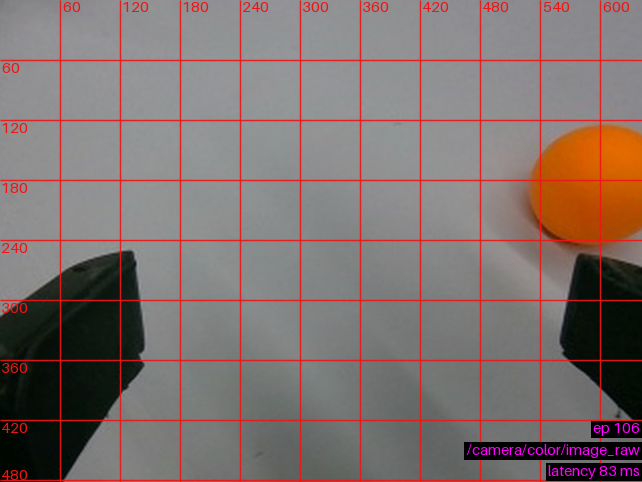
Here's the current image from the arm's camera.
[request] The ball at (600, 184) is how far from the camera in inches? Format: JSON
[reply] {"result_in": 5.3}
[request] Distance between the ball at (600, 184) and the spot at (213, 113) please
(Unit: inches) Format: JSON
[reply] {"result_in": 5.8}
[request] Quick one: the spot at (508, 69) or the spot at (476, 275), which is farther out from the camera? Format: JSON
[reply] {"result": "spot at (508, 69)"}
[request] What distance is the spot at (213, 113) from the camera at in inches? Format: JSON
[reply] {"result_in": 7.3}
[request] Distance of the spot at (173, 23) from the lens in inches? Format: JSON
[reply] {"result_in": 8.4}
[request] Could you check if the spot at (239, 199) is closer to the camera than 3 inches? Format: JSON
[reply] {"result": false}
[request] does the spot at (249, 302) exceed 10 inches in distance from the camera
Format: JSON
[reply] {"result": false}
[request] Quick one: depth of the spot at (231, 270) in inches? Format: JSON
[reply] {"result_in": 5.9}
